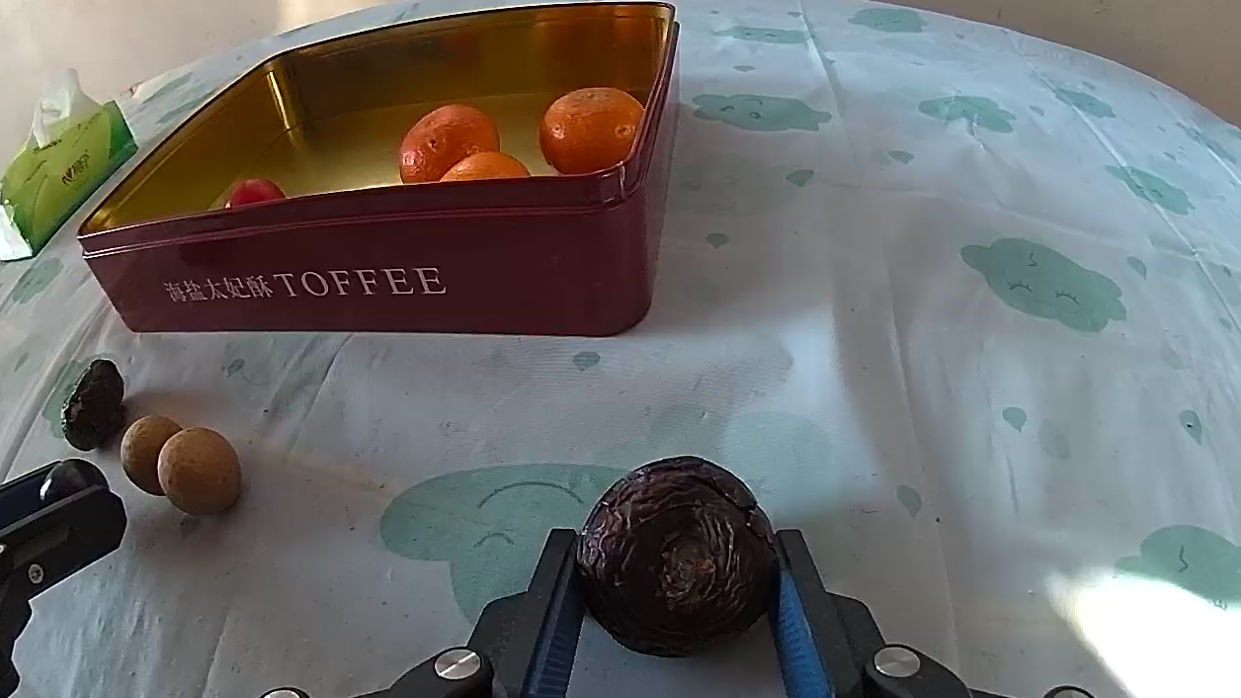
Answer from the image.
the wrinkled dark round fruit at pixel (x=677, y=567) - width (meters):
0.036
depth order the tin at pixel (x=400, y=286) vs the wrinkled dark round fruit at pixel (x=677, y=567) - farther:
tin
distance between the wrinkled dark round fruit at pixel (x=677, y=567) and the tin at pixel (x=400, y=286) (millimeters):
115
